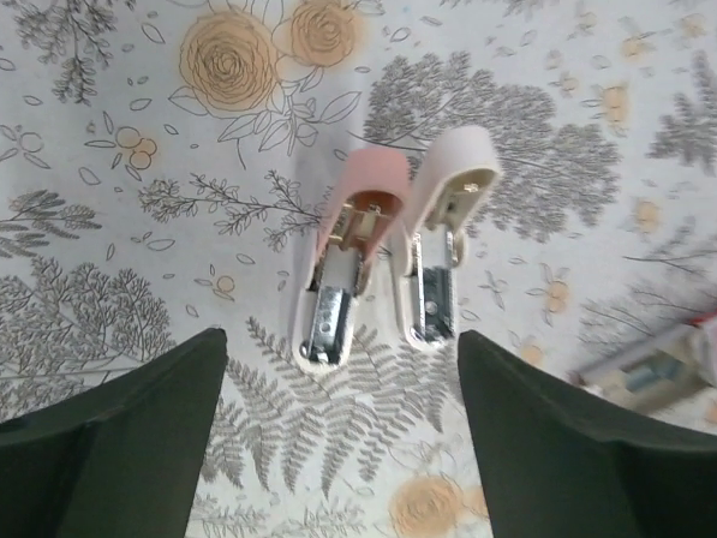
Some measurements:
**Question:** Which of these two is further from the camera: the spot at x=595, y=399, the spot at x=119, y=69?
**Answer:** The spot at x=119, y=69.

**Question:** Now find how far the spot at x=347, y=525 is from the spot at x=402, y=398.
**Answer:** Roughly 2.9 inches.

**Question:** what depth is the spot at x=623, y=268 at
**Answer:** Roughly 9.5 inches.

**Question:** what depth is the spot at x=347, y=525 at
**Answer:** Roughly 9.4 inches.

**Question:** How far away does the spot at x=493, y=114 sit from the point where this was shot?
**Answer:** Roughly 8.5 inches.

